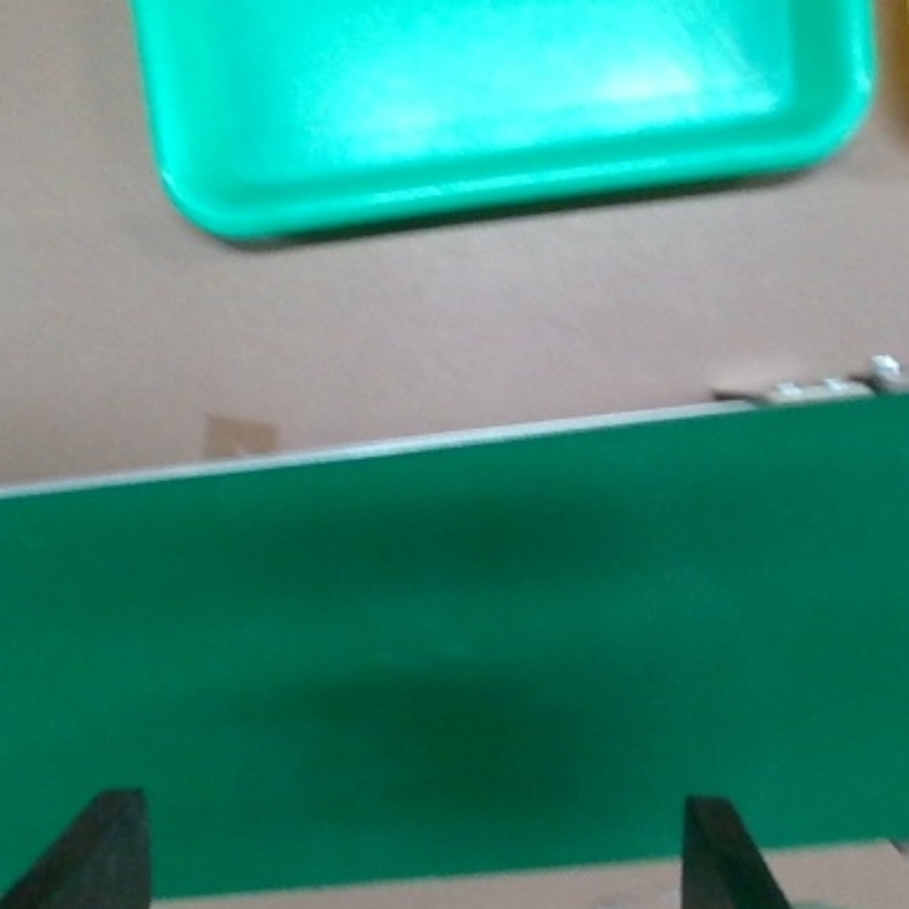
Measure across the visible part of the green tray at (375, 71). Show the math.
Actual span ≈ 25.2 cm
Opposite edges: (144, 78), (872, 78)
Span in pixels = 872 − 144 = 728 px
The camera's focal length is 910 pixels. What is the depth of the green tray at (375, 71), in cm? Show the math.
Distance = focal length × actual span / span in pixels = 910 × 25.2 / 728 = 31.5 cm
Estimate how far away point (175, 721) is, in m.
0.306
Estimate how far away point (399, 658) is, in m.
0.300
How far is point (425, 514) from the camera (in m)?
0.292
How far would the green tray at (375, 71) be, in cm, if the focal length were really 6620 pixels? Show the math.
Distance = focal length × actual span / span in pixels = 6620 × 25.2 / 728 = 229.2 cm
